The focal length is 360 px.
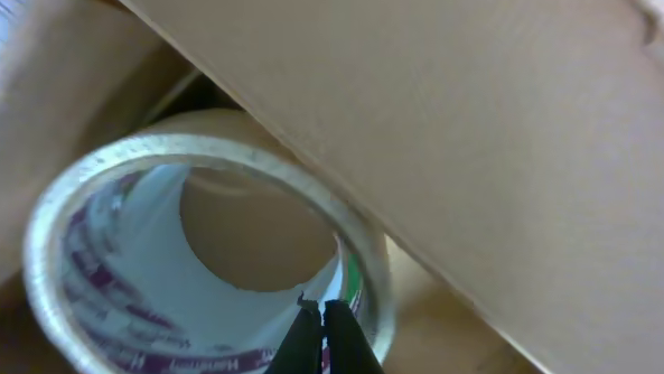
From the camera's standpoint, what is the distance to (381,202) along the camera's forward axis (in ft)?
0.20

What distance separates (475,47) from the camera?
8.5 cm

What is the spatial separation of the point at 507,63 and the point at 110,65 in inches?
3.57

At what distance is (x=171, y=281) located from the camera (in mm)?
140

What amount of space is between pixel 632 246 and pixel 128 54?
125 millimetres

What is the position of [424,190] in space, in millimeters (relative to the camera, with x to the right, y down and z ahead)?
(17, 1, 67)

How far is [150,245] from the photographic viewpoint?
0.14m

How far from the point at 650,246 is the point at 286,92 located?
98 millimetres

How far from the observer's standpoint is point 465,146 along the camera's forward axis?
74 mm

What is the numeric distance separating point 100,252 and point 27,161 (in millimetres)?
44

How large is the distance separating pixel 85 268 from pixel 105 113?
50mm

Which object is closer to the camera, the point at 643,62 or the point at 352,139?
the point at 352,139

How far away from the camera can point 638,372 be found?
0.251 feet

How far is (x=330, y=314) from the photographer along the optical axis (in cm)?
8.3

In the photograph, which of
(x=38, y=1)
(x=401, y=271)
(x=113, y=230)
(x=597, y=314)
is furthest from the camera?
(x=401, y=271)

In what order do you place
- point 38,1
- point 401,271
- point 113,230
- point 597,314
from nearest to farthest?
point 38,1
point 597,314
point 113,230
point 401,271

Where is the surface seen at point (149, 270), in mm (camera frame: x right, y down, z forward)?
(-67, 31, 132)

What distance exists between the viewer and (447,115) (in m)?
0.07

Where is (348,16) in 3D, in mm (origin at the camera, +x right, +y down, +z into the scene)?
(3, -33, 70)

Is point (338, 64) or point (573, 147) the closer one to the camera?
point (338, 64)

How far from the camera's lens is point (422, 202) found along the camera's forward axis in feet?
0.22

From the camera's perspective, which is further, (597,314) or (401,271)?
(401,271)

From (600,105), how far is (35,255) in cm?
15.4
